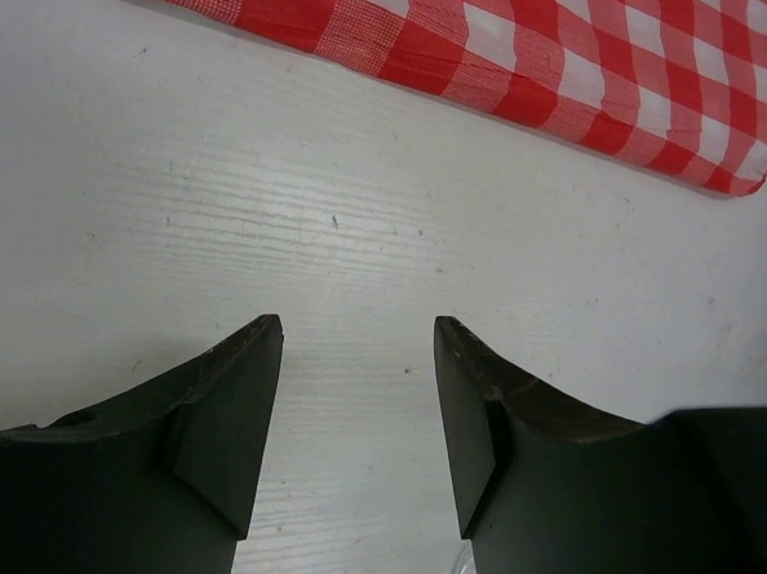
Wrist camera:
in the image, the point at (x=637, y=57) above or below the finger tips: above
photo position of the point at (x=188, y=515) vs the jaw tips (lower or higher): lower
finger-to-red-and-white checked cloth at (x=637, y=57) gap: 26.4 cm
